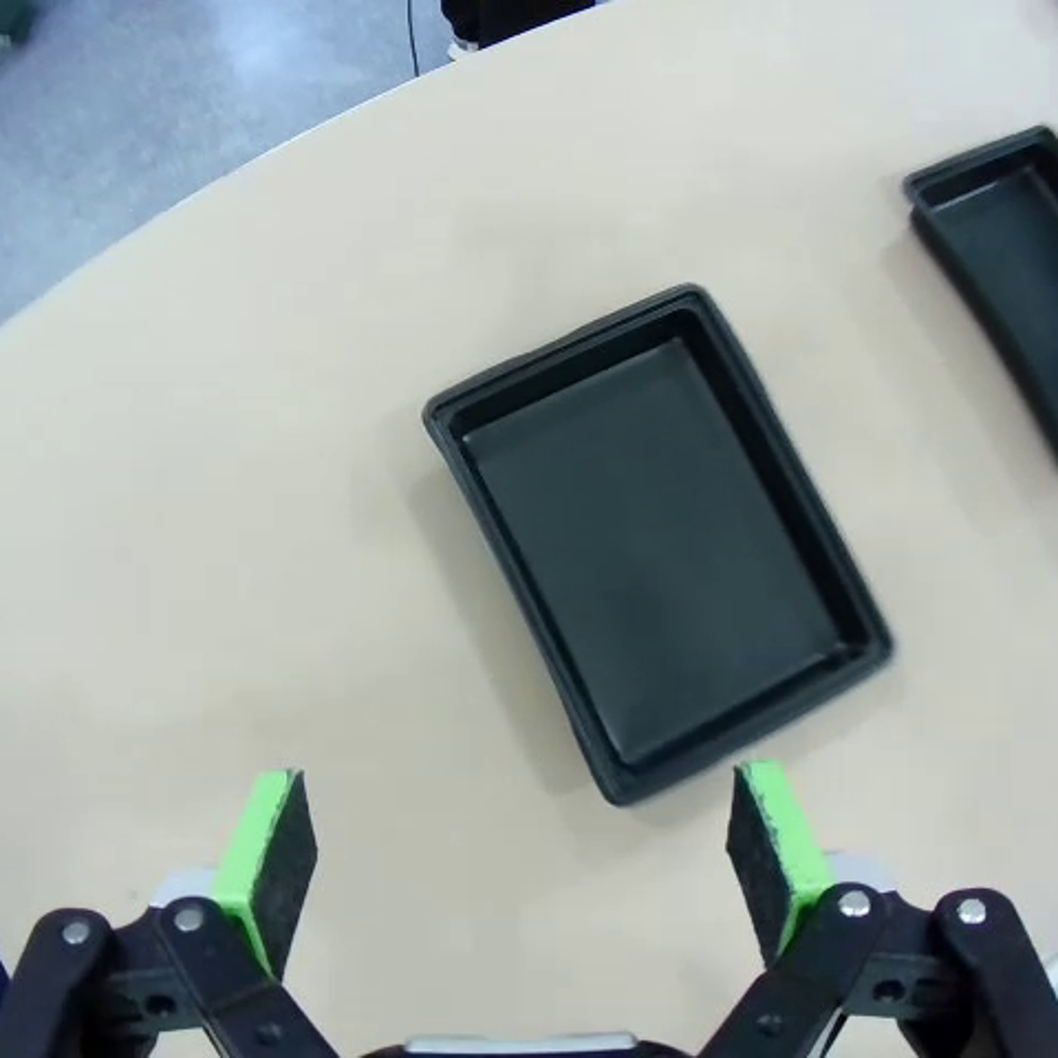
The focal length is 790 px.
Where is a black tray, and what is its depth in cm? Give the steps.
Pixel: (699, 607)
Edges: (559, 342), (757, 737)
Span in pixels = √((757 − 559)² + (737 − 342)²) = 442 px
Physical span ≈ 18.7 cm
Depth = focal length × physical span / span in pixels = 790 × 18.7 / 442 = 33.4 cm
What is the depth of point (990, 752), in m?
0.331
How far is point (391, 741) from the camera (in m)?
0.342
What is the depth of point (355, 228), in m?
0.378
